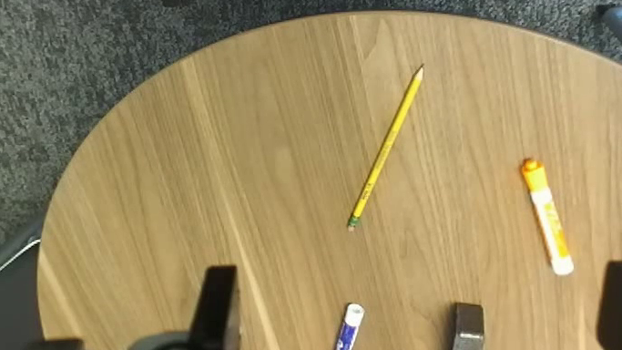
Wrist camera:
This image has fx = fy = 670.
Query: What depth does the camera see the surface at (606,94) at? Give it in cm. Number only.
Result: 58.5
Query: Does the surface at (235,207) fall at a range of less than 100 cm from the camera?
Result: yes
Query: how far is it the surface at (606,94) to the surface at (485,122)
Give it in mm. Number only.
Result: 103
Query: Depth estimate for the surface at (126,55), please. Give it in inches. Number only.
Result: 57.2
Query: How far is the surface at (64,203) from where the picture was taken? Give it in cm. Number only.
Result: 77.0
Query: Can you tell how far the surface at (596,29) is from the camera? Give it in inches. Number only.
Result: 49.0
